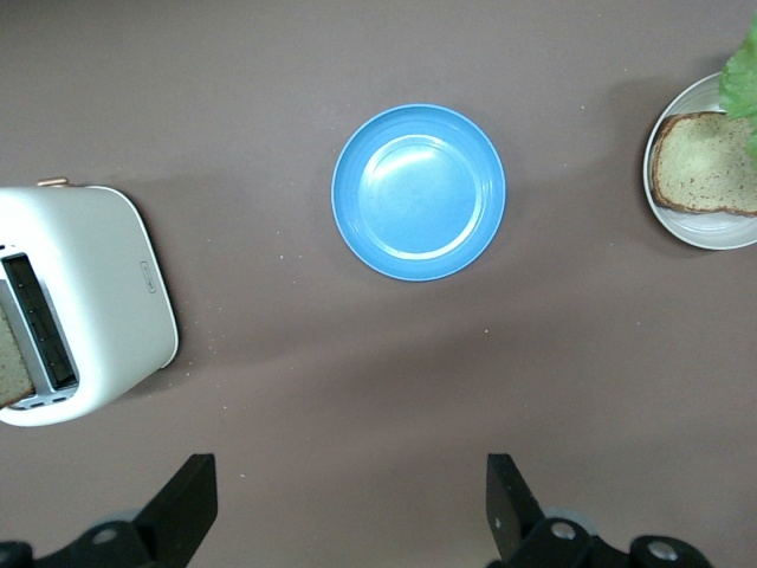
Measured across, the blue plate comes to 19.8 cm.
The camera sees the bread slice at x=703, y=170 at a depth of 51.5 cm.
From the viewpoint of this photo, the toaster is 41.6 cm away.
